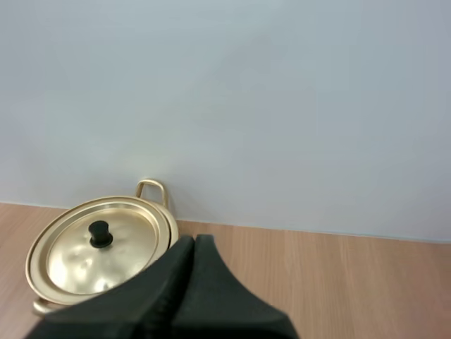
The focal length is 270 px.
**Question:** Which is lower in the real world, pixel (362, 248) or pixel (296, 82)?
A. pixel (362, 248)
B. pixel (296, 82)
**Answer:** A

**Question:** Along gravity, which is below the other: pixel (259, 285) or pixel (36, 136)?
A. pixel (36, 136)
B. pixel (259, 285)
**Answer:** B

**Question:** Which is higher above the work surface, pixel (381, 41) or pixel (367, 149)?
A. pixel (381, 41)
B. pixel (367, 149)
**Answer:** A

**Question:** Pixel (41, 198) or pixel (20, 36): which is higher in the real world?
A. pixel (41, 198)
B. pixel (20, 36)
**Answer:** B

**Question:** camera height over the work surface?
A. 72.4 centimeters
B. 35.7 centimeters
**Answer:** B

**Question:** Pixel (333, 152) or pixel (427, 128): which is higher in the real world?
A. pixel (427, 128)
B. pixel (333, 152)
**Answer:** A

